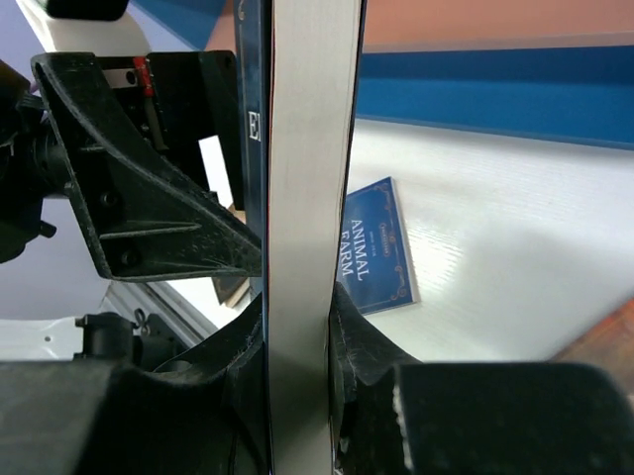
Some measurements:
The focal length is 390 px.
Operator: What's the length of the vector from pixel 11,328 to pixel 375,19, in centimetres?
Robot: I get 49.7 cm.
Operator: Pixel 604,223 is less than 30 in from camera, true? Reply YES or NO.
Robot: YES
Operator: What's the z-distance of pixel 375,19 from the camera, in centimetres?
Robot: It's about 32.3 cm away.
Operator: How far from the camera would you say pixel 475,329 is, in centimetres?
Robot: Estimated at 34.1 cm.
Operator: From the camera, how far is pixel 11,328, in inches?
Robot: About 17.1 in.
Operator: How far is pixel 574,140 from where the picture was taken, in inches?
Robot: Somewhere near 12.9 in.
